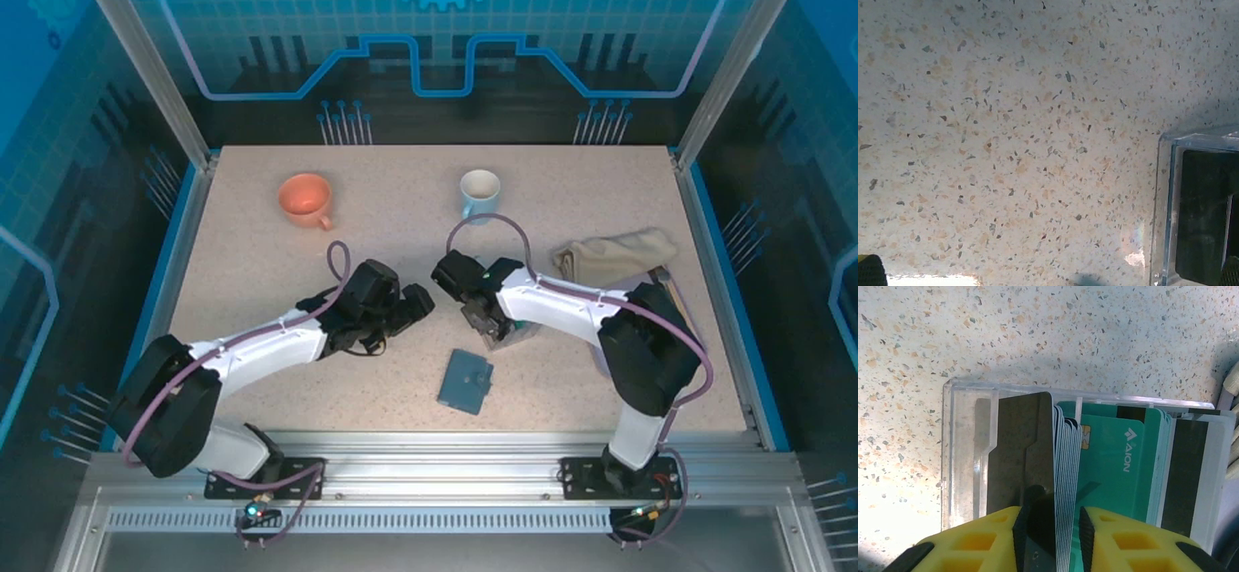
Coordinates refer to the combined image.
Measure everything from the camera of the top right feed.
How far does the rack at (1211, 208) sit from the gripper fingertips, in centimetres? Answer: 15.2 centimeters
